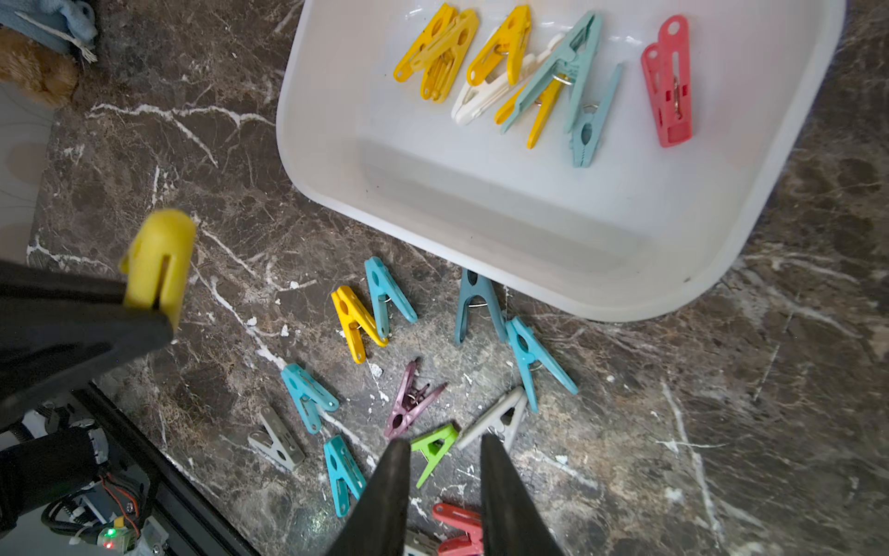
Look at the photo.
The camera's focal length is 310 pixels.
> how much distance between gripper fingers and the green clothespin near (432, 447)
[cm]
About 14.3 centimetres.
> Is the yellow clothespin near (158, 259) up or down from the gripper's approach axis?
It's up in the gripper's frame.
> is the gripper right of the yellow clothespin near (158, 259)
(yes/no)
yes
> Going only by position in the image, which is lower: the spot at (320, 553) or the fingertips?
The spot at (320, 553) is lower in the image.
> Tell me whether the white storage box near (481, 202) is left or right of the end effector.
Right for the white storage box near (481, 202).
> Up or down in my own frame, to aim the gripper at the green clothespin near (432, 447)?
For pointing at the green clothespin near (432, 447), the required vertical shift in the gripper's frame is down.
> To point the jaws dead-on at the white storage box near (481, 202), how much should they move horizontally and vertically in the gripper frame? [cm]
The gripper should go 2.5 centimetres to the right and 3.5 centimetres up.
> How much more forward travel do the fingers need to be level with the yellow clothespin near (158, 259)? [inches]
Still 1.1 inches.
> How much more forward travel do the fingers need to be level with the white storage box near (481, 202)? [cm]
15.0 centimetres ahead.
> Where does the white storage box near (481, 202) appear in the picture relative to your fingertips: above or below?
The white storage box near (481, 202) appears above the fingertips in the picture.
